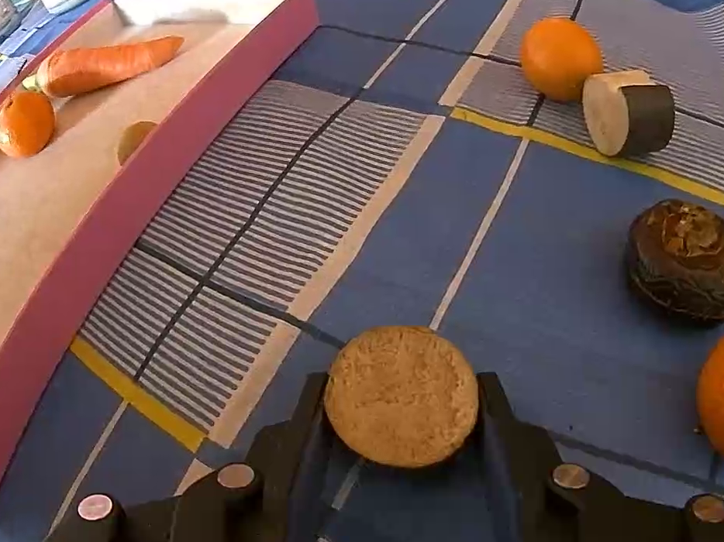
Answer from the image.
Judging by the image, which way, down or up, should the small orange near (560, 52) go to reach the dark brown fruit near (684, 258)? down
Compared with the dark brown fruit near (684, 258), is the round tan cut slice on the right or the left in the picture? left
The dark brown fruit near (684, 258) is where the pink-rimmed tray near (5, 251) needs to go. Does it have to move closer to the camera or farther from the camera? closer
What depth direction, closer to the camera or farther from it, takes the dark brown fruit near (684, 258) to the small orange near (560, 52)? farther
